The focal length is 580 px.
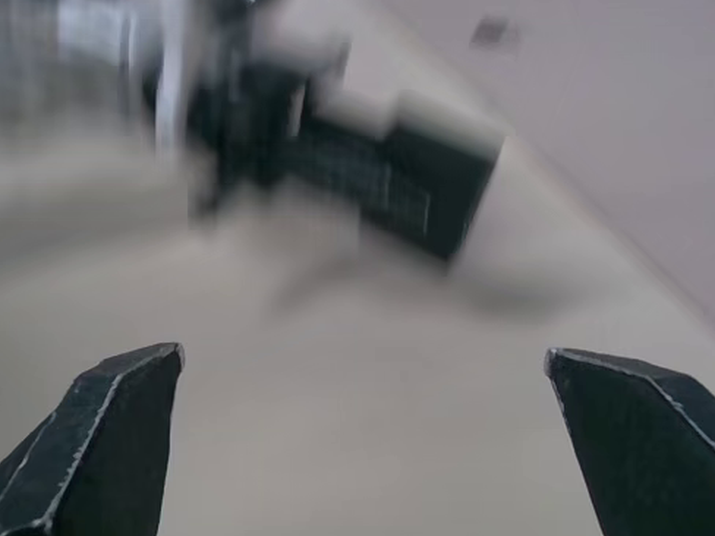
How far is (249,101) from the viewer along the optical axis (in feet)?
0.783

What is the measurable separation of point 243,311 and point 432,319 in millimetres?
83

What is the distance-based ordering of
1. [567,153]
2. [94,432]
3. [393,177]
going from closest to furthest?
[94,432] → [393,177] → [567,153]

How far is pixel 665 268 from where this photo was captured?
0.917 ft

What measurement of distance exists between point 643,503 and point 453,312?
17.6 centimetres

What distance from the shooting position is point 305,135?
249 millimetres

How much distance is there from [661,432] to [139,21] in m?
0.250

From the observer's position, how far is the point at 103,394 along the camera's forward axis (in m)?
0.070

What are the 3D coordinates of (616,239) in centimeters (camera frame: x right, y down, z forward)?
(12.7, -1.4, 29.3)

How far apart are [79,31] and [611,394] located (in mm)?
264

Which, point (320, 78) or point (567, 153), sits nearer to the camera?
point (320, 78)

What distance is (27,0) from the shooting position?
0.256 m

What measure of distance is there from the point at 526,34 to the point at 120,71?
322 mm

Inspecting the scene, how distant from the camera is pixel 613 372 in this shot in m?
0.085

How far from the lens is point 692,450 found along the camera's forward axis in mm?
69

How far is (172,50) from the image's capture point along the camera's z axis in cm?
24.1

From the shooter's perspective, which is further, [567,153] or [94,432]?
[567,153]

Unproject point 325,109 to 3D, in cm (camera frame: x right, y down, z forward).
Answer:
(-1.4, -7.0, 25.8)

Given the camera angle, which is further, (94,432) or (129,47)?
(129,47)

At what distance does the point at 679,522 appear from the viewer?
0.230 feet

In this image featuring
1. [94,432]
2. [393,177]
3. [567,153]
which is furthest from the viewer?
[567,153]

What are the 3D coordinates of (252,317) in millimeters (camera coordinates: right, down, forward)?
(-46, 22, 253)

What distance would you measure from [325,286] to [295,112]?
7.7 centimetres
